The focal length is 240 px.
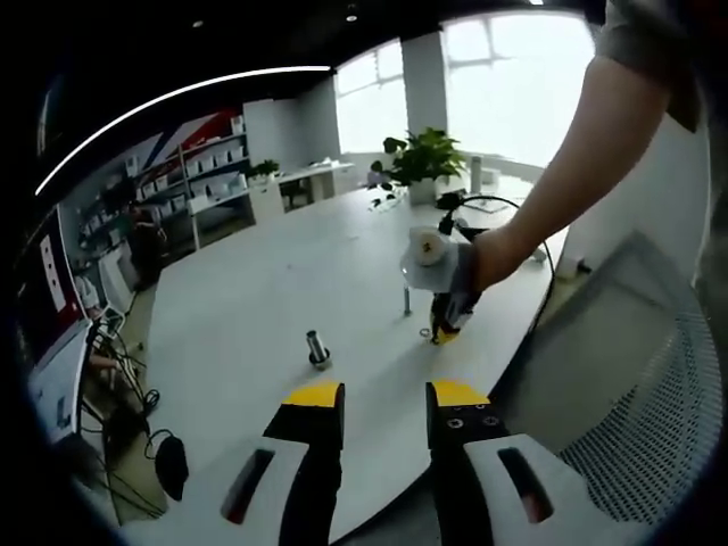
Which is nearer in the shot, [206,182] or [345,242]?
[345,242]

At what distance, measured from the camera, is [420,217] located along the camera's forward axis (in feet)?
2.976

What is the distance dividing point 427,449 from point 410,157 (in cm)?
101.1

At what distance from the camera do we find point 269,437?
0.203ft

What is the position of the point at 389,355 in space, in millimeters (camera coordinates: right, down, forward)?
(12, 123, 369)

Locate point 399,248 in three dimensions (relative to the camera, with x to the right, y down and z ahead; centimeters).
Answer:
(5.2, -8.3, 69.0)

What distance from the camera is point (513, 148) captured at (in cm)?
202.6

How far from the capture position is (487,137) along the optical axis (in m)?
2.175

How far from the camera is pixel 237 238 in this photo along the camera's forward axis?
0.953 meters

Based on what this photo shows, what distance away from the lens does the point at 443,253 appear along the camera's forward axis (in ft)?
0.796

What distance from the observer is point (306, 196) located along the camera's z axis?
419.2 cm

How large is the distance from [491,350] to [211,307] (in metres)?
0.645

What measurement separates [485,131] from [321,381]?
9.296 ft

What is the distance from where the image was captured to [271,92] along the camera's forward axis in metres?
4.191

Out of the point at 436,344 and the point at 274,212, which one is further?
the point at 274,212

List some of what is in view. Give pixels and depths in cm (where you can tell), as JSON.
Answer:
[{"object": "black cable", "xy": [493, 198]}, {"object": "potted plant", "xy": [423, 159], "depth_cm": 94.5}, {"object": "stud", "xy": [315, 346], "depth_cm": 33.2}]

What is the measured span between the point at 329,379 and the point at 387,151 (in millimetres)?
947
